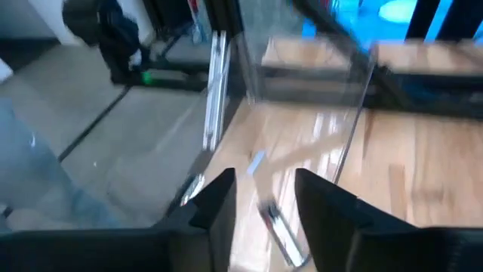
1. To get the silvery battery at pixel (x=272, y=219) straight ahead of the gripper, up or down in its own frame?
down
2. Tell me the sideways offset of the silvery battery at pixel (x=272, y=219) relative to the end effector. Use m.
0.016 right
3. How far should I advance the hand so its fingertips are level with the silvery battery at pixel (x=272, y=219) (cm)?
11.3
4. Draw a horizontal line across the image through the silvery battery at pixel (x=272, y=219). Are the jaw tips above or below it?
above
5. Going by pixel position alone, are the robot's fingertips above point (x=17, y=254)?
yes
